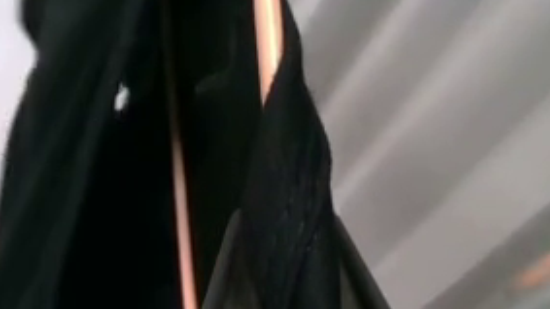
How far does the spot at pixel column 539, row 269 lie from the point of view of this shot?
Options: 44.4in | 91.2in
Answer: 44.4in
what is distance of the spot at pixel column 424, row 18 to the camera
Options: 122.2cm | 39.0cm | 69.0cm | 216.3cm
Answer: 122.2cm
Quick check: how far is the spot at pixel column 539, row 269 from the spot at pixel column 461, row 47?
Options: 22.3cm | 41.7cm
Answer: 41.7cm
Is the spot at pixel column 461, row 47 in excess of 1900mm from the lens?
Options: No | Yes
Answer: No
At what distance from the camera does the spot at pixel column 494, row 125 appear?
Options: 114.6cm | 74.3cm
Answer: 114.6cm
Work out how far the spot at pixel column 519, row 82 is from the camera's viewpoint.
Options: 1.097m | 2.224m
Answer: 1.097m
